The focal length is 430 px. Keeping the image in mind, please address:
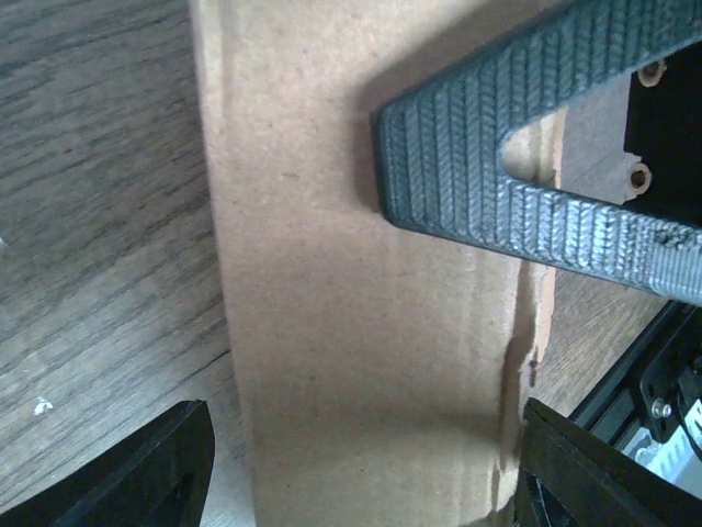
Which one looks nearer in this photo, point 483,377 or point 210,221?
point 483,377

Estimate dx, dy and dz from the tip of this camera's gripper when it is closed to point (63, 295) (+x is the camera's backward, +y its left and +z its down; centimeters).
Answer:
(-5.7, 10.5, -2.4)

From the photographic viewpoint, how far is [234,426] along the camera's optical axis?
18.3cm

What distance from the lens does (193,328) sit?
0.569ft

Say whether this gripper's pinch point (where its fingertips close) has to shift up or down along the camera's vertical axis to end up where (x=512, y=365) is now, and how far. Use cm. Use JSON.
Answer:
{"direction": "up", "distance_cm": 1.9}

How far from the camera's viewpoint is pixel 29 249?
0.147 m

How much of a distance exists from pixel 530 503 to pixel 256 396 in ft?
0.184

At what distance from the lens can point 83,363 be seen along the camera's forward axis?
0.513 feet

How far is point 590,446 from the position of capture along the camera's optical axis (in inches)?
2.64

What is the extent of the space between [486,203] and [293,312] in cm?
3.2

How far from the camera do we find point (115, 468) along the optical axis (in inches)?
2.45

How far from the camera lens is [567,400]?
11.29 inches

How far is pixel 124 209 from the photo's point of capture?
0.524 ft

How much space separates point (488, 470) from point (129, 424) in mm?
143

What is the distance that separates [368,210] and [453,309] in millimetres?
21

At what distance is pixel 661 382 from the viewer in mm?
318

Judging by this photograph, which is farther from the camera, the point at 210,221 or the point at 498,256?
the point at 210,221

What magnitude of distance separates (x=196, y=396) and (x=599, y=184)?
0.280 meters

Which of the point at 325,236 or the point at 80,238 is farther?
the point at 80,238

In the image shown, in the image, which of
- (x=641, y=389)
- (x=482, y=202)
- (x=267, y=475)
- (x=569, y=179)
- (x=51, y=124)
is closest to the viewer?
(x=482, y=202)

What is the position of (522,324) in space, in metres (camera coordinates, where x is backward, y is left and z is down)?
(-0.067, -0.026, 0.009)

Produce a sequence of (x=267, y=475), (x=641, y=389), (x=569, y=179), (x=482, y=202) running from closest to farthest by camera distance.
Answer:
(x=482, y=202) → (x=267, y=475) → (x=569, y=179) → (x=641, y=389)

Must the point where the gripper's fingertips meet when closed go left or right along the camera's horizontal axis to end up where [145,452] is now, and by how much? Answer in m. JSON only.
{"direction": "left", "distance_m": 0.034}

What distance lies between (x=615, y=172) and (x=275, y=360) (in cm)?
31.2

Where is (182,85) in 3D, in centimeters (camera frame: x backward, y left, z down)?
(-16.7, 6.8, -7.1)

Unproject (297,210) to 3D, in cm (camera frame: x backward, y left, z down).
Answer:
(-6.0, 0.8, -0.8)

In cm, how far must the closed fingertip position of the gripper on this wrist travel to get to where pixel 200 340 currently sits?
10.2
